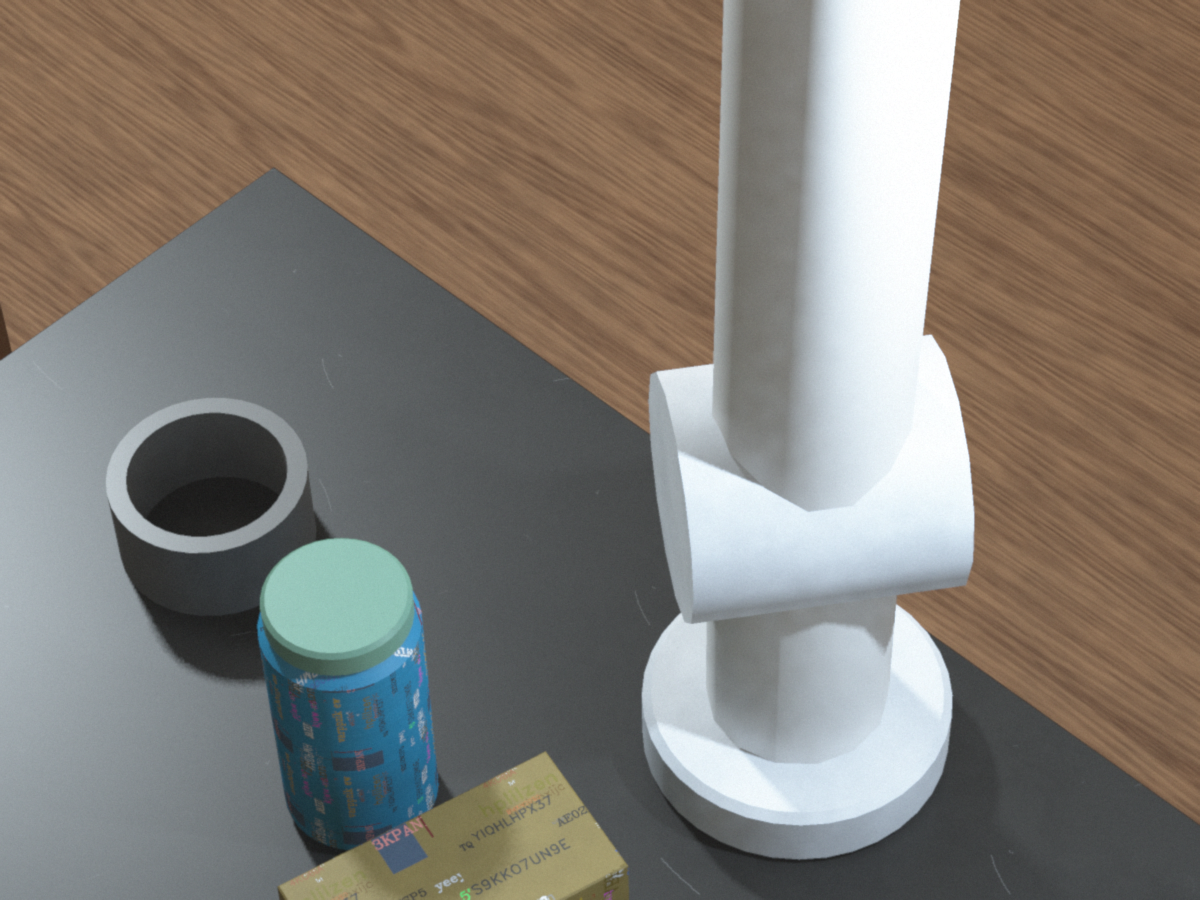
Check whether the width of the jar is under 4 centimetres.
Options: Yes | No
No
Planning a pinch grasp on the roll of tape: how wide is it?
Options: 7 centimetres | 5 centimetres | 9 centimetres | 13 centimetres
9 centimetres
Compare the depth of the roll of tape and the jar. Which is farther?
Options: the roll of tape | the jar
the roll of tape
